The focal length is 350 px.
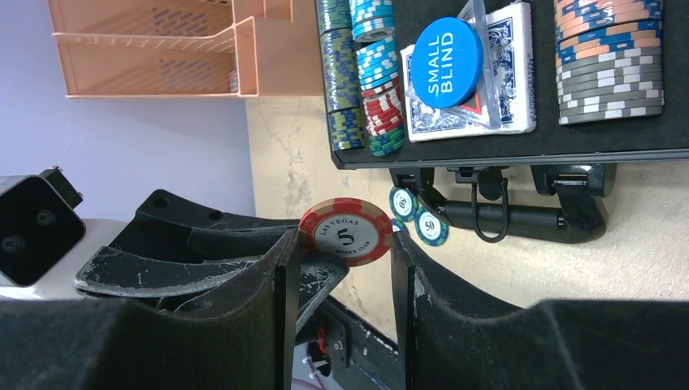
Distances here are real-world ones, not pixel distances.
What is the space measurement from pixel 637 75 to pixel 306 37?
350mm

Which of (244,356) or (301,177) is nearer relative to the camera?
(244,356)

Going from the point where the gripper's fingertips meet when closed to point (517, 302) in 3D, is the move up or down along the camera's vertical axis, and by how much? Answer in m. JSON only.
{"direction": "down", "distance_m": 0.064}

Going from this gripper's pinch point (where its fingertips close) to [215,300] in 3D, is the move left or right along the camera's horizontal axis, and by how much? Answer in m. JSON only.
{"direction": "left", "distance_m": 0.028}

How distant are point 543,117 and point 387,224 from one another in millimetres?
109

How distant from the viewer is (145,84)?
59.0cm

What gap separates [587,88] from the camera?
151 mm

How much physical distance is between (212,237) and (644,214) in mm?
239

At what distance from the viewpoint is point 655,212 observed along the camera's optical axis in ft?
0.634

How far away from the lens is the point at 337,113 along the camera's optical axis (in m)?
0.314

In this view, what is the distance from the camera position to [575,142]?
0.173 meters

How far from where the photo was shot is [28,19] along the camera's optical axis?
0.525m

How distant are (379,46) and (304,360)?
0.544 metres

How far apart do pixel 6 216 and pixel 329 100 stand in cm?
23.4

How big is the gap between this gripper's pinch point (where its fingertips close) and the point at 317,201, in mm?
364

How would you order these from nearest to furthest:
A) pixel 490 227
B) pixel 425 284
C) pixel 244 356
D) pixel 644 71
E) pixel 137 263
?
pixel 244 356 < pixel 425 284 < pixel 644 71 < pixel 137 263 < pixel 490 227

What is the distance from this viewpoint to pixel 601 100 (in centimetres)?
14.8

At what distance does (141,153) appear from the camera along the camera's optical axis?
0.639 metres

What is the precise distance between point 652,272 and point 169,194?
0.279 metres

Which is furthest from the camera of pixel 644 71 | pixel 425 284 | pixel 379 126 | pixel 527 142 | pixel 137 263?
pixel 379 126

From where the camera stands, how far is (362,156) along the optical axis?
1.053ft

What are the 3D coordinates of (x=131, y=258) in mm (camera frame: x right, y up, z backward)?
(-105, -28, -168)

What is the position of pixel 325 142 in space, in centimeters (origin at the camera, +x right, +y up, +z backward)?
(-3.4, 7.7, -46.6)

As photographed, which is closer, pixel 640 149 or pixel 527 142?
pixel 640 149

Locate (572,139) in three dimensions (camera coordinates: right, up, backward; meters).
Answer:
(0.110, 0.031, -0.174)

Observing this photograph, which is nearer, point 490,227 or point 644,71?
point 644,71

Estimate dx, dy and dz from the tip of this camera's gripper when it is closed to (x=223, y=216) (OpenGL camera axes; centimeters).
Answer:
(-6.8, 0.7, -4.4)
